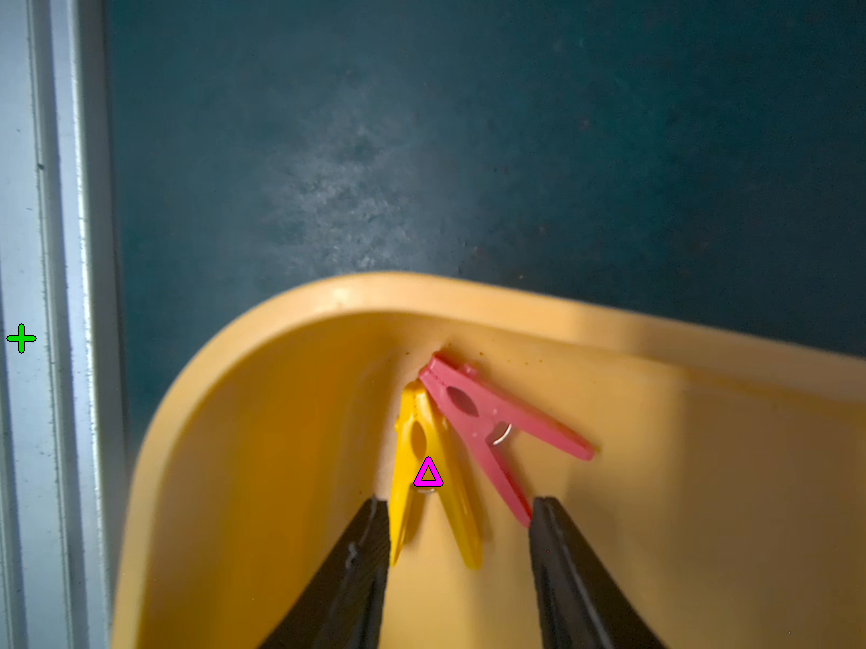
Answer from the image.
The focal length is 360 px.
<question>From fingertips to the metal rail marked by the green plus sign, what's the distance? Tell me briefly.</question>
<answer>The gap is 19 cm.</answer>
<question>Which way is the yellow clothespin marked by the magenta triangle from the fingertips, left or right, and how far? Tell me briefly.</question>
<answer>Just about 1 cm to the left.</answer>
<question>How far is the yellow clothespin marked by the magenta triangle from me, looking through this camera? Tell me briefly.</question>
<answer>That's 13 cm.</answer>
